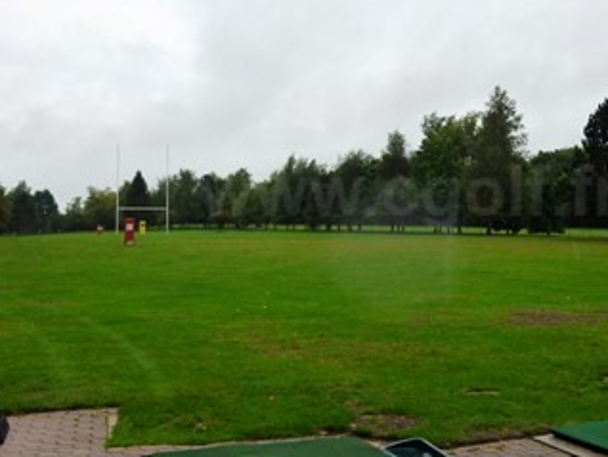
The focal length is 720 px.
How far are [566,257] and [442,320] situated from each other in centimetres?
2358

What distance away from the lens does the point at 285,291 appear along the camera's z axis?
20.5 metres

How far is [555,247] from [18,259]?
31907 mm

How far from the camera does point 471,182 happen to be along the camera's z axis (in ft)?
235

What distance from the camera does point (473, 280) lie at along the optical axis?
23.6 m

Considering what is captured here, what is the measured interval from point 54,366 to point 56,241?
163 ft

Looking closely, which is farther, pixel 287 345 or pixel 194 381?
pixel 287 345

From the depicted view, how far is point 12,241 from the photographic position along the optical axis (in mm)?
58655

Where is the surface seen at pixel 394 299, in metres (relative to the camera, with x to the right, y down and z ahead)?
(2.40, 1.84, 18.64)

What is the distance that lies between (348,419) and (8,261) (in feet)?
98.7

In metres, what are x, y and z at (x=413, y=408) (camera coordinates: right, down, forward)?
(1.27, 2.05, 8.18)

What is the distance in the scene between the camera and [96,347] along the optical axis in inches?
493

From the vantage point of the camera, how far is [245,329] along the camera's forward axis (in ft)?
45.6

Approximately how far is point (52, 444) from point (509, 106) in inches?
2811

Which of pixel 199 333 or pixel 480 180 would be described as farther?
pixel 480 180

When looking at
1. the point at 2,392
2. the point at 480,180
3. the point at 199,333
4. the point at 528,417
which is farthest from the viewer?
the point at 480,180

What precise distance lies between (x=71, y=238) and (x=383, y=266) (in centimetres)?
4450

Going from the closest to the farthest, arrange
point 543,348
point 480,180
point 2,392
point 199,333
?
point 2,392 → point 543,348 → point 199,333 → point 480,180

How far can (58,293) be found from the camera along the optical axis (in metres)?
20.8

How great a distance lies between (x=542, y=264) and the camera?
30.4 metres

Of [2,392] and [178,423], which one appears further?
[2,392]

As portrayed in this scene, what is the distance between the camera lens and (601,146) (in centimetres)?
6407

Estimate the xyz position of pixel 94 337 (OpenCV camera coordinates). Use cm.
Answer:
(-362, 190, 1343)
